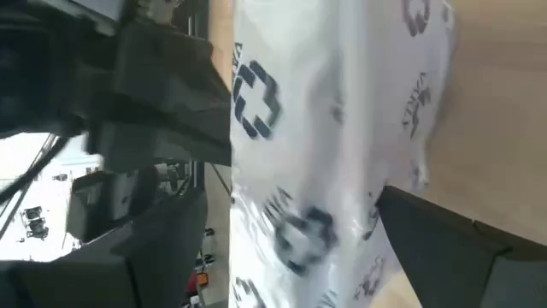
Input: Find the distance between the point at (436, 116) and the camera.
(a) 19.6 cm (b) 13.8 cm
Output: (b) 13.8 cm
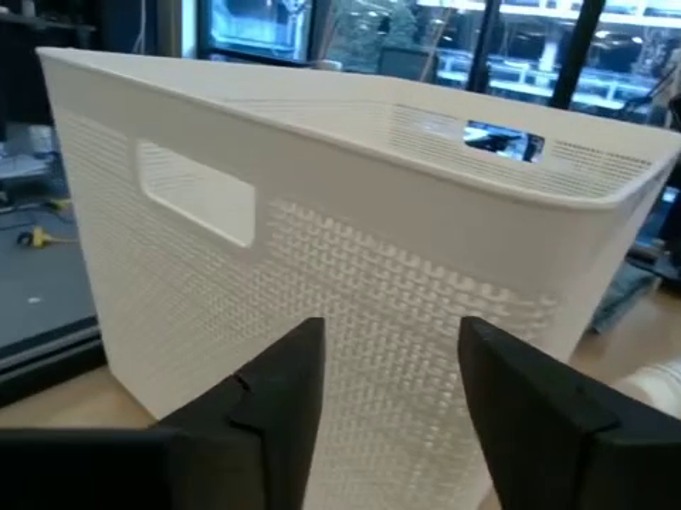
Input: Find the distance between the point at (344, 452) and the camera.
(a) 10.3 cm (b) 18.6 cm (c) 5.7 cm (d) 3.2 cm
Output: (b) 18.6 cm
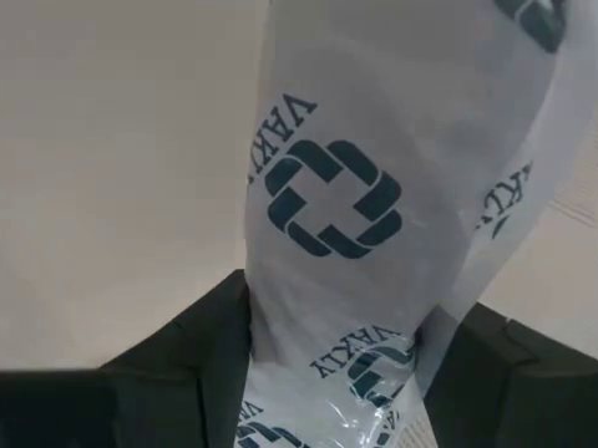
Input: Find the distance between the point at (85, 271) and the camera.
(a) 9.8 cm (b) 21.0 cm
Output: (b) 21.0 cm
